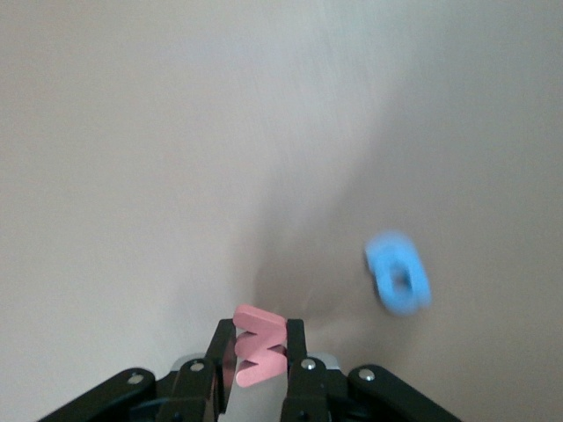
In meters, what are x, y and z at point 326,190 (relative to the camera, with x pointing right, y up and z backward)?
(0.023, 0.012, -0.178)

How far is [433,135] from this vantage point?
173 mm

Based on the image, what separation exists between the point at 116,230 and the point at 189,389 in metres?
0.114

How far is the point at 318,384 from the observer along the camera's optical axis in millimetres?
105

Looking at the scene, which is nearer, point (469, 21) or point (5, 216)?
point (469, 21)

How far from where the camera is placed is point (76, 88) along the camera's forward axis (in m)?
0.186

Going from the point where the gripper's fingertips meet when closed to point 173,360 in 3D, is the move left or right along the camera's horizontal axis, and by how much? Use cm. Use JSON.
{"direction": "left", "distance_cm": 4.9}

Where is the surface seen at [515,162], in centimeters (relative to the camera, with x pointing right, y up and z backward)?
(11.8, 2.6, -17.1)

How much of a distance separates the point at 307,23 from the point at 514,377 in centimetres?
21.2

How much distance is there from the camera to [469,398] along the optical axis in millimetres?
175

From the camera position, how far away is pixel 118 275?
0.186m

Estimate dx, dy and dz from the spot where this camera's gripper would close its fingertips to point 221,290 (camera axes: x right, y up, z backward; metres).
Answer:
(-0.023, 0.018, -0.019)

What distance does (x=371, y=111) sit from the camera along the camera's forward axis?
0.574 ft

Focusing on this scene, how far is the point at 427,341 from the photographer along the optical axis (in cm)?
17.6

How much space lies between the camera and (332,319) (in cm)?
17.9

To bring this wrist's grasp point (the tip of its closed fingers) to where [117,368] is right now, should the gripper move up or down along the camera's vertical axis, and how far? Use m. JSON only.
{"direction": "down", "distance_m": 0.027}

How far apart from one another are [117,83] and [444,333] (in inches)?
8.64

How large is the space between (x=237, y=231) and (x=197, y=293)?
0.040 metres

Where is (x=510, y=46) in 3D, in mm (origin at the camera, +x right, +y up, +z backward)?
(114, 84, -170)

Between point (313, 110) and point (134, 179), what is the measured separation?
0.340ft

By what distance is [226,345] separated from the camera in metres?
0.135

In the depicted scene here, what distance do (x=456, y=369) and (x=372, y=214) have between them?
0.092m

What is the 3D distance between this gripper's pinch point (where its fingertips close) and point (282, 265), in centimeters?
3.7
